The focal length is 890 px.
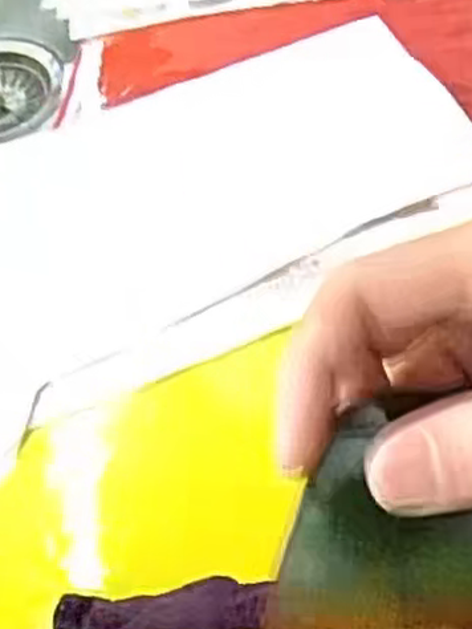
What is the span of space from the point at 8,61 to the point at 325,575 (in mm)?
548

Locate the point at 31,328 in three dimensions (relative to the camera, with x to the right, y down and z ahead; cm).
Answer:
(-8.5, 0.6, 38.4)

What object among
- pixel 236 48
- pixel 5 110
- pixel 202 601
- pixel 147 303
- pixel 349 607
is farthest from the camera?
pixel 5 110

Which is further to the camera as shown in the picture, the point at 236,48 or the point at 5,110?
the point at 5,110

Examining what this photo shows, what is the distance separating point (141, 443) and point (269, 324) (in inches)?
2.73

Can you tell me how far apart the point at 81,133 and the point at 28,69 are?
232 millimetres

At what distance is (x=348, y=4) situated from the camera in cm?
48.0

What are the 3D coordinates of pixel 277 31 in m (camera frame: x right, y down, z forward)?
(0.023, -0.151, 0.476)

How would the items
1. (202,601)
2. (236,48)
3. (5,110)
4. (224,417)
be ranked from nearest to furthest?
(202,601)
(224,417)
(236,48)
(5,110)

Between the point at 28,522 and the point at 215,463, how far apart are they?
0.071m

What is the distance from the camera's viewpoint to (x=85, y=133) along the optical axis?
0.453 metres

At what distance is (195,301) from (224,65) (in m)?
0.158

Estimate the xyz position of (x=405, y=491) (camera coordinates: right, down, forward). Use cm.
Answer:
(3.7, 3.9, 19.3)

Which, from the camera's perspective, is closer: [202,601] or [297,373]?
[297,373]

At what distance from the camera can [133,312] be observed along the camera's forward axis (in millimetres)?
377

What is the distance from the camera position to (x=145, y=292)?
381 mm

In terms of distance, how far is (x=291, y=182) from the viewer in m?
0.407

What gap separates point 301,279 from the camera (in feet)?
1.221

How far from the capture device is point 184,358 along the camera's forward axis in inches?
14.27

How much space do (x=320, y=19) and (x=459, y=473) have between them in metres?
0.342

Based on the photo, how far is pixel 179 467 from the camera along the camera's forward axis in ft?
1.094

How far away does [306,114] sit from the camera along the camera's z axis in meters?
0.438
